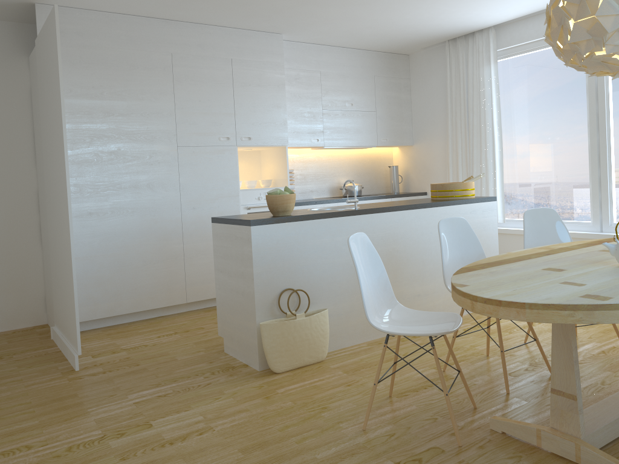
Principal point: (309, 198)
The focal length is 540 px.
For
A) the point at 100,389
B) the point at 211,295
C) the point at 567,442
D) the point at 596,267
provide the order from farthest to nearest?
the point at 211,295, the point at 100,389, the point at 596,267, the point at 567,442

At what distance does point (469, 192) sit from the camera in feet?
15.0

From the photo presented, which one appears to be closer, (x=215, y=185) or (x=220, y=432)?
(x=220, y=432)

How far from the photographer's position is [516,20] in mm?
5514

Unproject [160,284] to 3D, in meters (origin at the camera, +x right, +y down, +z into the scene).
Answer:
(-1.34, 0.78, 4.82)

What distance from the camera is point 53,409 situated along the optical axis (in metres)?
2.92

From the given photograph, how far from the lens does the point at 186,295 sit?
4960 millimetres

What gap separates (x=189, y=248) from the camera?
4976mm

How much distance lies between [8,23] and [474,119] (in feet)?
15.3

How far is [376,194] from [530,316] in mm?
4900

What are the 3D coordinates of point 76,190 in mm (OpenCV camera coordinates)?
(-1929, -68, 4430)

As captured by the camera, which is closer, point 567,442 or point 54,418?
point 567,442

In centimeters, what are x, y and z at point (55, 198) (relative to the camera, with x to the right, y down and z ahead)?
(-185, 0, 389)

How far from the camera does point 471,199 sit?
4461 millimetres

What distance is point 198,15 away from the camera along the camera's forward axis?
15.7 ft

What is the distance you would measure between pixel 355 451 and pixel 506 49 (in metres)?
4.73

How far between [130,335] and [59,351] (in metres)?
0.53

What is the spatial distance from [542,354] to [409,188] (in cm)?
404

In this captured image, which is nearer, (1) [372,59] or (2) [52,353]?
(2) [52,353]

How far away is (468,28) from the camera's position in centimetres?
571

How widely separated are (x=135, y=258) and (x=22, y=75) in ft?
6.26

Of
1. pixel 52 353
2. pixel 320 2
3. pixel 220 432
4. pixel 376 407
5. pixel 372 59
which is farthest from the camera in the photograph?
pixel 372 59

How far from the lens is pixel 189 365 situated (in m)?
3.53
